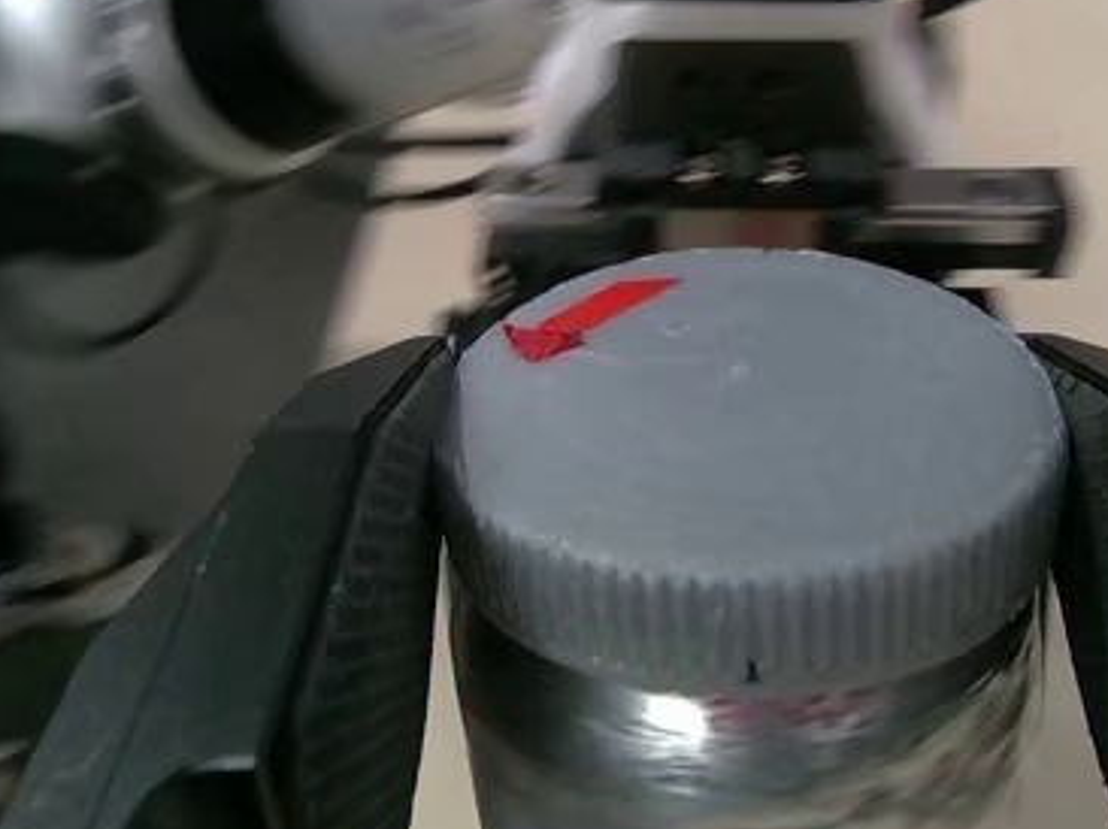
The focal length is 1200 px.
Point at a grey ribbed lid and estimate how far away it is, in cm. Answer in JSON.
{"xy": [782, 482], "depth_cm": 8.1}
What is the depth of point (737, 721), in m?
0.076
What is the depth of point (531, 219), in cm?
14.9
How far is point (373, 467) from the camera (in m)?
0.077
